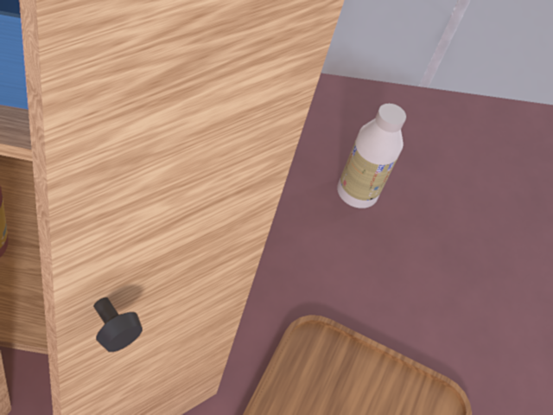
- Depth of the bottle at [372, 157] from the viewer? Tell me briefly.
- Looks like 87.2 cm.
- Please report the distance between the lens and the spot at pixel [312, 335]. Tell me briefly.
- 82.7 cm, roughly.
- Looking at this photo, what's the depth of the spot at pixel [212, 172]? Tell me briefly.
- Around 43.8 cm.
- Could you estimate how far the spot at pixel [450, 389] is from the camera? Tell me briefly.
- Maybe 82.0 cm.
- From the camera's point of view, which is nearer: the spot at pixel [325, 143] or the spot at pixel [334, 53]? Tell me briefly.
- The spot at pixel [325, 143] is closer.
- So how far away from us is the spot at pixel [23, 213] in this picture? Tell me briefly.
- Depth: 83.6 cm.
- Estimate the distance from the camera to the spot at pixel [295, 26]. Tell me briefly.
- Approximately 38.1 cm.
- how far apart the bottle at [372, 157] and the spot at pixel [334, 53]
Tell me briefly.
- Around 162.6 cm, point to point.
